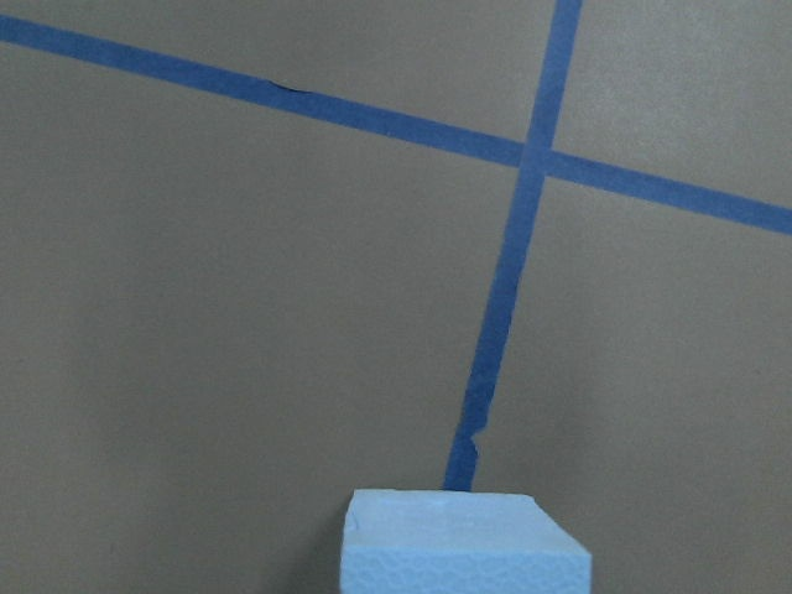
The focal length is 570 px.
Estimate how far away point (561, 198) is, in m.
0.211
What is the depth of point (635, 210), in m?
0.211
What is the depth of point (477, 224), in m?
0.209
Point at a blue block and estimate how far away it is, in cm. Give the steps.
Pixel: (411, 541)
Endpoints: (343, 542), (577, 542)
Apparent size = 577 - 343 = 234 px
Real size: about 6.0 cm
Depth = focal length * real size / apparent size = 570 * 6.0 / 234 = 14.6 cm
